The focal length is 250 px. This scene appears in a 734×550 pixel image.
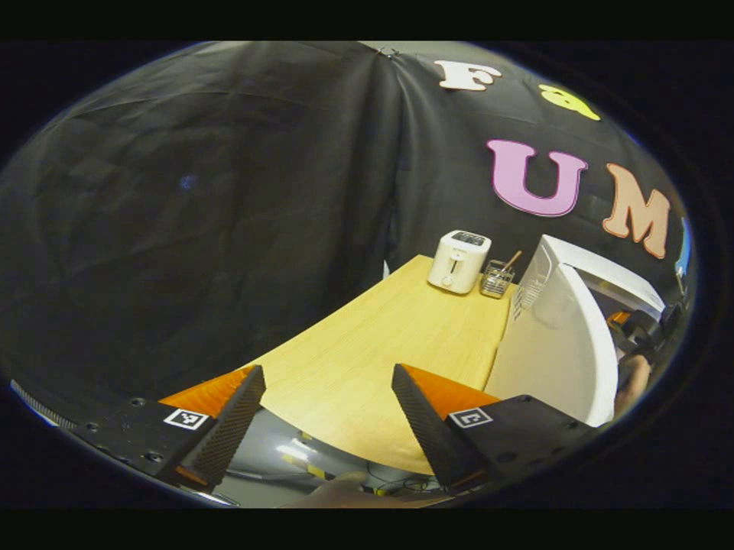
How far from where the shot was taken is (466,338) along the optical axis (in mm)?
485

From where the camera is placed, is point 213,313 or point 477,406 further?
point 213,313

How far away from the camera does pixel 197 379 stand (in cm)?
46.8

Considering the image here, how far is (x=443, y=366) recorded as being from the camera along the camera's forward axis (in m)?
0.407

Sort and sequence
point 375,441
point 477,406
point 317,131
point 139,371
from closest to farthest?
point 477,406 → point 375,441 → point 139,371 → point 317,131

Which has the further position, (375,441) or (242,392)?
(375,441)

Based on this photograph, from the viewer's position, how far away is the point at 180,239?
14.47 inches

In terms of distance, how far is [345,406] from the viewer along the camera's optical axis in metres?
0.310

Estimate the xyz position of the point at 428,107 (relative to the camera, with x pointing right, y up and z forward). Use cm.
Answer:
(25.4, 67.6, 66.3)

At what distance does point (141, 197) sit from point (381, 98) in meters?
0.798

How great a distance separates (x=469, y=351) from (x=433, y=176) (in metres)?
0.631

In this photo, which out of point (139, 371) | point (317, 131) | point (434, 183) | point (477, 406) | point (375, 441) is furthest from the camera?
point (434, 183)

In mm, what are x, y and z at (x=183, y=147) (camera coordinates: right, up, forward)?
(-331, 283, 302)

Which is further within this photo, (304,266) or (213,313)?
(304,266)

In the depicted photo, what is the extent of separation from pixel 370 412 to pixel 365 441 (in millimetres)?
55

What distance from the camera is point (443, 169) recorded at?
730 mm

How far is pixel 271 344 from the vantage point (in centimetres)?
64.7

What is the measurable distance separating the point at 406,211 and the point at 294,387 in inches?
28.57

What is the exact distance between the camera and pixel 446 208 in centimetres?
77.9

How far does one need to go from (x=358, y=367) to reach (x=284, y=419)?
0.158 metres

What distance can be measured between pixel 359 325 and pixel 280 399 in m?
0.242

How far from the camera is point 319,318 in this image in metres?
0.782

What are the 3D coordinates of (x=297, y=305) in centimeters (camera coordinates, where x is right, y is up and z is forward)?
(-20.2, -10.3, 68.3)
